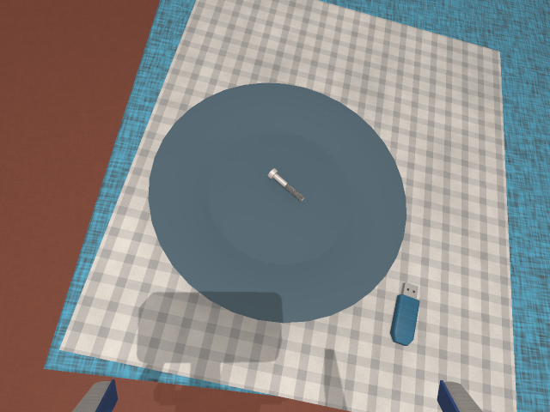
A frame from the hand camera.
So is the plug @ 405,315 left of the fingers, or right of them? right
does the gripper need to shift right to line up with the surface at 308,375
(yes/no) yes
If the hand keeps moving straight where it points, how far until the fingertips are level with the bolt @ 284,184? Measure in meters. 0.246 meters
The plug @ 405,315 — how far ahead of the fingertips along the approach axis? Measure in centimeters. 18.5 centimeters
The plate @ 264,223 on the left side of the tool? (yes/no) yes
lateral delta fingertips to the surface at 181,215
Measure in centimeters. 7.9 centimeters to the left
